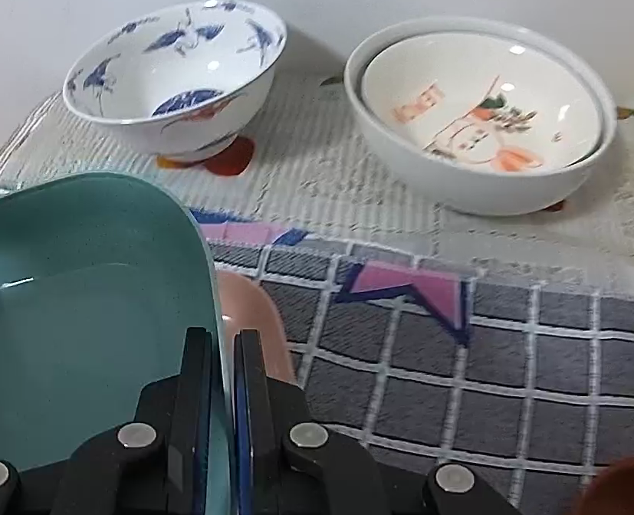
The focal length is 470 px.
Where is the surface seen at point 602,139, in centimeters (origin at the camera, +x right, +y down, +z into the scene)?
(19.0, -7.0, 26.1)

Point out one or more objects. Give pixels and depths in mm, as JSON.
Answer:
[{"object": "teal plate", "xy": [60, 338], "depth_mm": 139}, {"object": "pink plate", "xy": [251, 315], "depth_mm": 217}]

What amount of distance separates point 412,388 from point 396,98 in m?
0.220

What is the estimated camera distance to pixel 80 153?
0.386 meters

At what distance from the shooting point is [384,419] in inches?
9.23

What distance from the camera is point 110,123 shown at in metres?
0.278

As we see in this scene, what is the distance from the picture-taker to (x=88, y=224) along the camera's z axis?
0.141m

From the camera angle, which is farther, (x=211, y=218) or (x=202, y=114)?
(x=211, y=218)

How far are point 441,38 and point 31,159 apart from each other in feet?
1.282

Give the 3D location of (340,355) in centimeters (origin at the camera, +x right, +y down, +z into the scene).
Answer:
(1.4, 5.3, 25.6)

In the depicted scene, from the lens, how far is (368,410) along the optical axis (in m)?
0.238

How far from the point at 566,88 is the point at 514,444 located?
0.257 metres

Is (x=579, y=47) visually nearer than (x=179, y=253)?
No

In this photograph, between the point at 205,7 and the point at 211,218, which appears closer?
the point at 211,218

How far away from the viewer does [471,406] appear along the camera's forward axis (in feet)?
0.770

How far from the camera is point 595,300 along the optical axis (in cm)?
25.6

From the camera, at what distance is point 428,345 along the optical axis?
0.258 metres

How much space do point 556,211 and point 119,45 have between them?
15.18 inches
